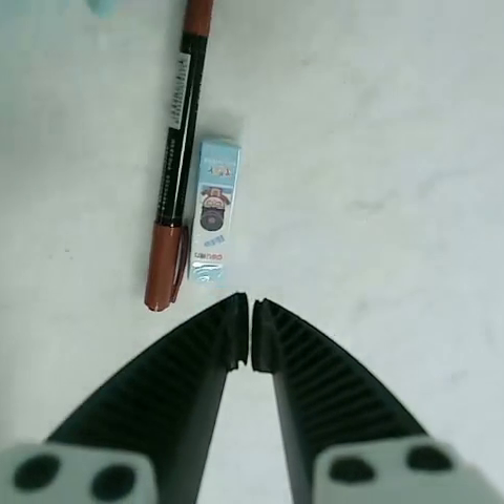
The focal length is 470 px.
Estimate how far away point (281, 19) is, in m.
0.193
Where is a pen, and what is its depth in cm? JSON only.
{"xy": [167, 254], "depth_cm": 20.8}
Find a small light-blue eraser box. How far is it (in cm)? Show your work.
Position in the image: (221, 156)
Edges: (207, 281), (221, 139)
Size in pixels = √((221 − 207)² + (281 − 139)²) = 143 px
Physical size ≈ 6.5 cm
Distance = focal length × physical size / size in pixels = 470 × 6.5 / 143 = 21.4 cm
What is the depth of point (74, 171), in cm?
20.2
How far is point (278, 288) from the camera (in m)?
0.228
